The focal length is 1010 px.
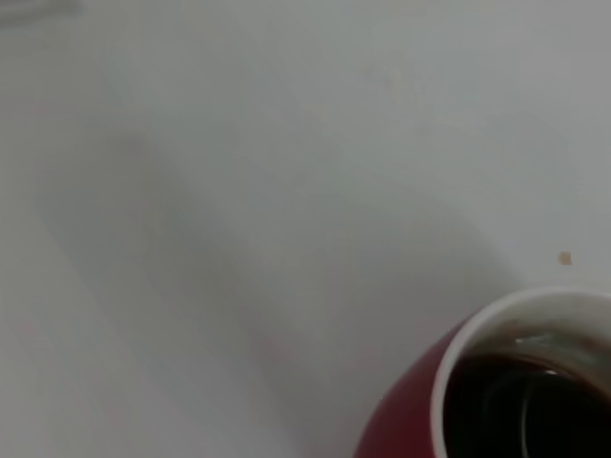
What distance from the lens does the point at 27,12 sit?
14.88 inches

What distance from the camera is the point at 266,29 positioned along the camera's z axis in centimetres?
39.2

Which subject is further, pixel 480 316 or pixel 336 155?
pixel 336 155

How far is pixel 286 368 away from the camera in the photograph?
0.322 metres

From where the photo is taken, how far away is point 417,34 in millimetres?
404

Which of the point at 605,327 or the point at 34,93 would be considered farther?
the point at 34,93

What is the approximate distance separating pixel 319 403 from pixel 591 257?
0.381 feet

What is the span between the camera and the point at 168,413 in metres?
0.309

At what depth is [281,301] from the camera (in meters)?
0.334

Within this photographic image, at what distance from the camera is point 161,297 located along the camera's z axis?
32.8 cm

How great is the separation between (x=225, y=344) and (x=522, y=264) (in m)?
0.109

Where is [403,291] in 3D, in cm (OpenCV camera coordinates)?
(3.3, 2.1, 34.3)

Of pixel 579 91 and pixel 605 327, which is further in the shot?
pixel 579 91

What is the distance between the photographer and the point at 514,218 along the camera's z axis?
1.198 feet

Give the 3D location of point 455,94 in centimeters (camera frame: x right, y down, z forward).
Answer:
(5.8, -5.2, 39.1)

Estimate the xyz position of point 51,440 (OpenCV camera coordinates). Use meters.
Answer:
(-0.072, 0.060, 0.300)

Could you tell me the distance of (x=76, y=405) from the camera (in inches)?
12.06

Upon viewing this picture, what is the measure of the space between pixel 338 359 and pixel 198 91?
0.374 feet

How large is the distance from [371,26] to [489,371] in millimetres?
169

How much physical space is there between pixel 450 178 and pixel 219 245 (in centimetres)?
9.0

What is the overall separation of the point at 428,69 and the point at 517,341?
150mm
